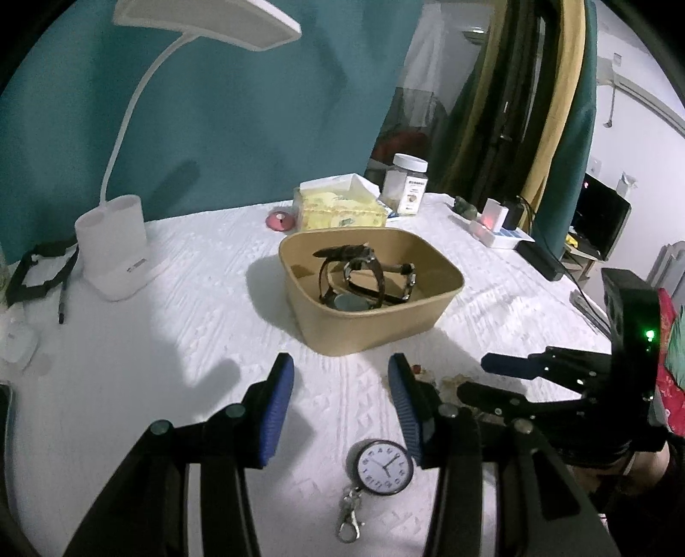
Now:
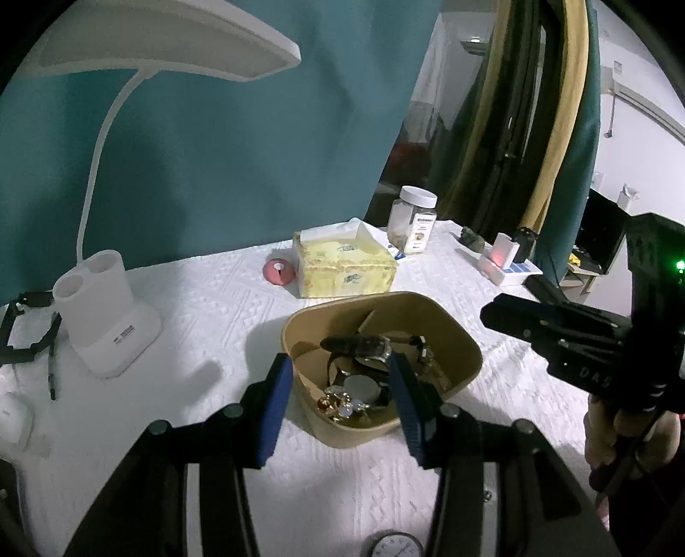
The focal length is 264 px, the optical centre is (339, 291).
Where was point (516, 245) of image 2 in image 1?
[505, 209]
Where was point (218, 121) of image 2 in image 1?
[231, 91]
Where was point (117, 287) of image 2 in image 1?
[134, 226]
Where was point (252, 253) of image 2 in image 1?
[256, 209]
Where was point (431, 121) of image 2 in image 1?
[430, 106]
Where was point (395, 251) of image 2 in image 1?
[389, 210]
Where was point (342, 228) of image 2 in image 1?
[337, 179]
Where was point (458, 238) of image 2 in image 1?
[451, 207]
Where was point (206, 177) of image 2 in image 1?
[218, 139]
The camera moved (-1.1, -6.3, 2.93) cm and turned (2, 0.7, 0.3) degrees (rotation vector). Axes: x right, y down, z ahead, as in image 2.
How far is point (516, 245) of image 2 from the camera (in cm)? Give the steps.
In image 1: (505, 209)
Lens distortion: too large to triangulate
Depth by eye ≈ 41.0 cm
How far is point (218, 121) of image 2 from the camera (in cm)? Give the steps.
In image 1: (231, 91)
Lens distortion: too large to triangulate
Depth by eye ≈ 22.8 cm
